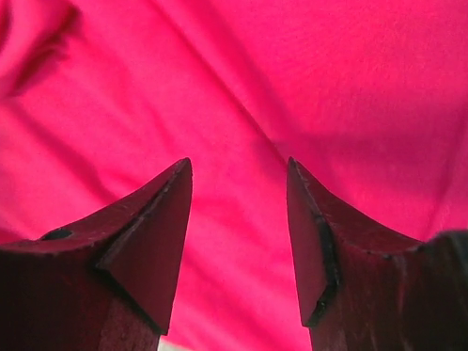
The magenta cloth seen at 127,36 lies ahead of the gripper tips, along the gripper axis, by sixty-nine millimetres.
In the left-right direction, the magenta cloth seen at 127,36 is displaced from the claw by fifty-seven millimetres left.
